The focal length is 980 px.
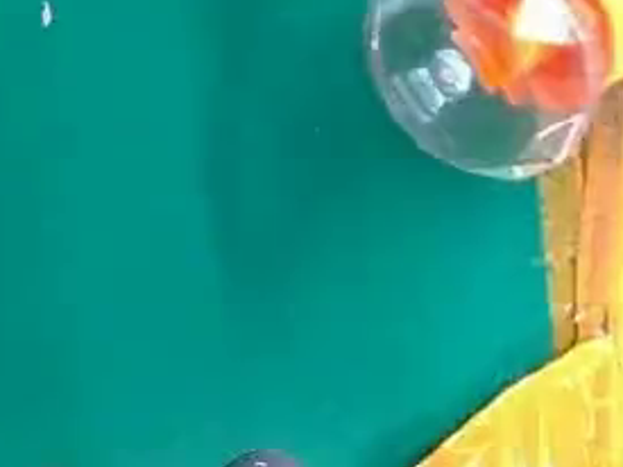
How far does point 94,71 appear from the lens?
248 millimetres

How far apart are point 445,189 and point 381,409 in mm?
81

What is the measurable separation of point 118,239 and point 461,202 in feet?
0.440

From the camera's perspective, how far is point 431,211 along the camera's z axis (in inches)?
13.75

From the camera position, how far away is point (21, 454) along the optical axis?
270 mm

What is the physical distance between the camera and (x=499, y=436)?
402 mm

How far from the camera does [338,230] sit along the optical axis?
1.062 feet

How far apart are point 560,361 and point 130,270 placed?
0.205 m

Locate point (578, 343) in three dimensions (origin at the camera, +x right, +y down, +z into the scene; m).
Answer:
(0.100, 0.043, 0.421)

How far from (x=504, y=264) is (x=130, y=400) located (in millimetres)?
157

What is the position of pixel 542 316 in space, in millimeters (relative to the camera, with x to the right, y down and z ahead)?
(84, 32, 408)

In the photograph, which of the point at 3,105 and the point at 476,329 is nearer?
the point at 3,105

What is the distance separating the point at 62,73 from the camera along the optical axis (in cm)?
24.2

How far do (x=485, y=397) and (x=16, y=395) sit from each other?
0.202 m

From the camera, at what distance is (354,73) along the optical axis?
0.307 meters

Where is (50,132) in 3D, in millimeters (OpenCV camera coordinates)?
(-67, -26, 245)

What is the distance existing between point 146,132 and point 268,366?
96mm

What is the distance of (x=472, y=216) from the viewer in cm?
36.3

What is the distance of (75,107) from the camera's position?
0.814 ft
